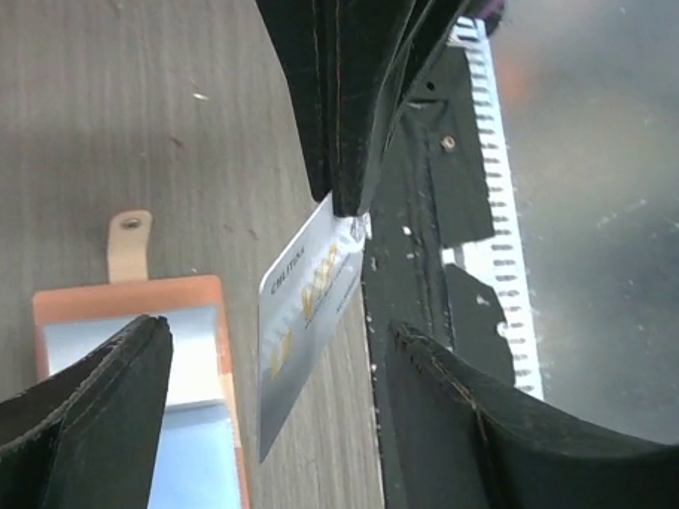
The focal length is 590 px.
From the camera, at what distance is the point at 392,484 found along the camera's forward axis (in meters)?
0.366

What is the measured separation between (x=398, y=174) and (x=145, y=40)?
18.7 centimetres

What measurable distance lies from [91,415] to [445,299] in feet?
1.108

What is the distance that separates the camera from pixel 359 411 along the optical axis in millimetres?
367

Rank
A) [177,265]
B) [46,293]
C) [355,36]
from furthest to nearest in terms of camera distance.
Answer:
[177,265] → [46,293] → [355,36]

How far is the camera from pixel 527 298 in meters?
0.429

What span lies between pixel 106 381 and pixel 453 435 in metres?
0.057

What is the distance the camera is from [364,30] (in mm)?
106

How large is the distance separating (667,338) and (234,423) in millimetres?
344

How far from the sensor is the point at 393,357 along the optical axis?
0.447 feet

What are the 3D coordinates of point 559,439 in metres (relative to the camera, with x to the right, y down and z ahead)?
(0.025, 0.021, 0.070)

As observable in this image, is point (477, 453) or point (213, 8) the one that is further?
point (213, 8)

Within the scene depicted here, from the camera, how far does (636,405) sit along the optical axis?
17.63 inches

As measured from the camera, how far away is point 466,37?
45.5cm

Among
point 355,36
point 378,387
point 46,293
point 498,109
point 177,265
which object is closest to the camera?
point 355,36

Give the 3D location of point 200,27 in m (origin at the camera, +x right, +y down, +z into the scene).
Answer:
(-0.090, -0.147, 0.373)

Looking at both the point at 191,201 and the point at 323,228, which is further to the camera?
the point at 191,201

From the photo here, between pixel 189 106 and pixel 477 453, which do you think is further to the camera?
pixel 189 106

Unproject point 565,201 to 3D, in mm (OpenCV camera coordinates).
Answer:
(170, -40, 459)

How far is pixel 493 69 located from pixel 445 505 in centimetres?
41.9

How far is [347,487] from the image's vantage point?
355mm

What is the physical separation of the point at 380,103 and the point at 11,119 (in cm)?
27.8

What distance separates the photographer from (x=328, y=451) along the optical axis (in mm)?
354
